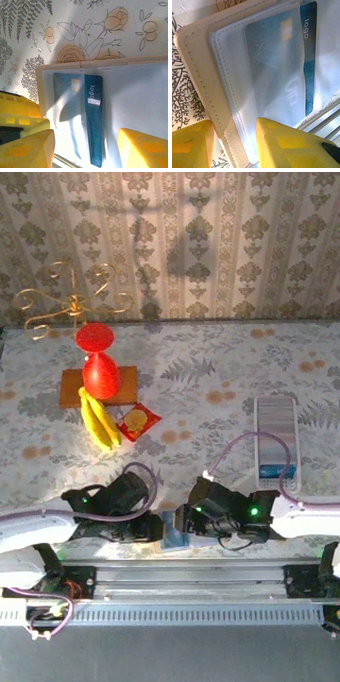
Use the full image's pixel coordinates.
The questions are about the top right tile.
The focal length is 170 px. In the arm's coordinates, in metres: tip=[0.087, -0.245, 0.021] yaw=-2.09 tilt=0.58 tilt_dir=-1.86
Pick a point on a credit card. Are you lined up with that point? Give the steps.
Credit card: at (309, 48)
Going straight down, the gripper lands at: (234, 126)
Gap right in the image ≈ 0.056 m
Gap up in the image ≈ 0.038 m
Image right, in the arm's axes = (cos(yaw), sin(yaw)) = (cos(-2.09), sin(-2.09)) = (-0.496, -0.868)
Image up, in the arm's axes = (-sin(yaw), cos(yaw)) = (0.868, -0.496)
Move = gap right × image right + gap up × image up = 0.056 × (-0.496, -0.868) + 0.038 × (0.868, -0.496) = (0.005, -0.067) m
Goal = tip + move = (0.087, -0.245) + (0.005, -0.067) = (0.092, -0.312) m
Distance to move = √(0.005² + (-0.067)²) = 0.067 m
Lined up (within 0.02 m)? 0.067 ≥ 0.02, so no
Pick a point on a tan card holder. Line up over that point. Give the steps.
Tan card holder: at (194, 70)
Going straight down, the gripper lands at: (234, 126)
Gap right in the image ≈ -0.020 m
Gap up in the image ≈ 0.038 m
Image right, in the arm's axes = (cos(yaw), sin(yaw)) = (cos(-2.09), sin(-2.09)) = (-0.496, -0.868)
Image up, in the arm's axes = (-sin(yaw), cos(yaw)) = (0.868, -0.496)
Move = gap right × image right + gap up × image up = -0.020 × (-0.496, -0.868) + 0.038 × (0.868, -0.496) = (0.043, -0.001) m
Goal = tip + move = (0.087, -0.245) + (0.043, -0.001) = (0.130, -0.246) m
Distance to move = √(0.043² + (-0.001)²) = 0.043 m
Lined up before the move (within 0.02 m)? 0.043 ≥ 0.02, so no
